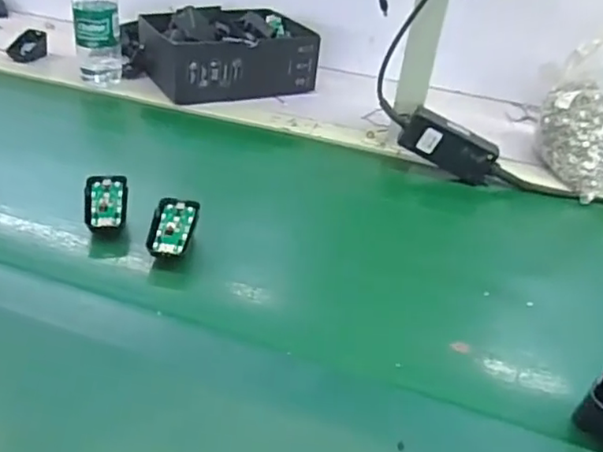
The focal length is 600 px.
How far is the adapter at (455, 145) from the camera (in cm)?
75.6
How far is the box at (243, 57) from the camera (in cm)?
95.8
